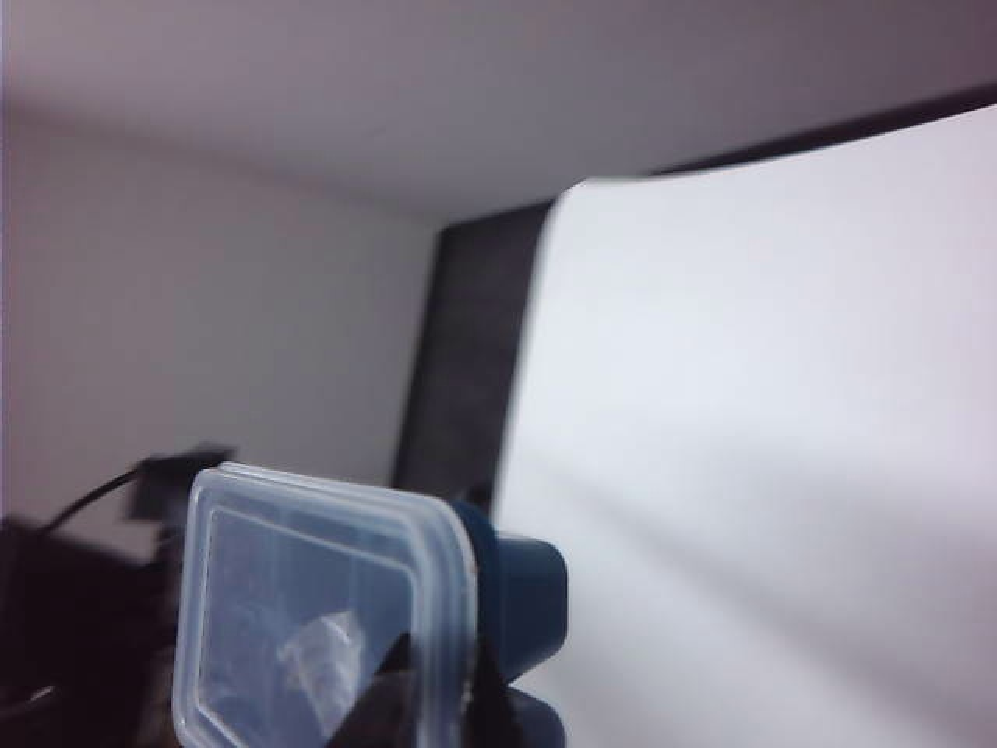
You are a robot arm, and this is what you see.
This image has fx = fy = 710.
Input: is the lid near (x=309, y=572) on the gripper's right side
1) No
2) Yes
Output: 1
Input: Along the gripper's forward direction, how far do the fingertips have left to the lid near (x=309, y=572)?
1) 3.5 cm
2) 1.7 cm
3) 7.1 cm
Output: 1
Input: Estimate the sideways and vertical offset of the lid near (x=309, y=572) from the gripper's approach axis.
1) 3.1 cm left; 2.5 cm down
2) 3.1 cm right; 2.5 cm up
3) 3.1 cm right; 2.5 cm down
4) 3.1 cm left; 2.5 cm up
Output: 1
